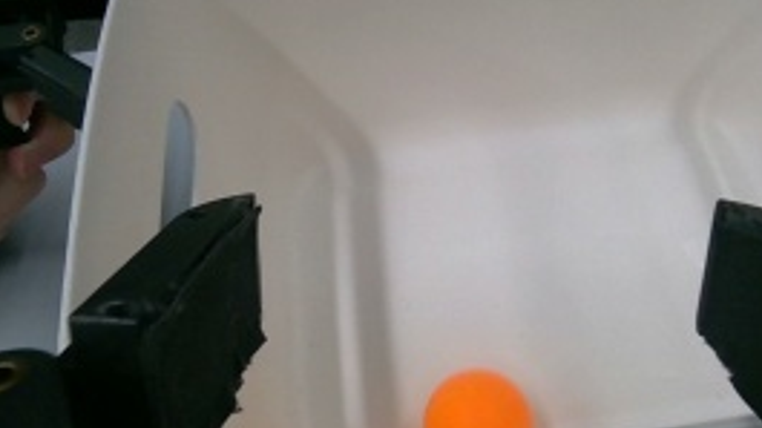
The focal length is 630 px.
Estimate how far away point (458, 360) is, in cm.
26.8
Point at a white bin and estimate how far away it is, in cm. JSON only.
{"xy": [498, 50], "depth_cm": 27.6}
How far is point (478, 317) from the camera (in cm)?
27.8
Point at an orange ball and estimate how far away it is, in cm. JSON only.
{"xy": [475, 412], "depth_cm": 22.7}
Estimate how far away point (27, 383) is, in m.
0.061
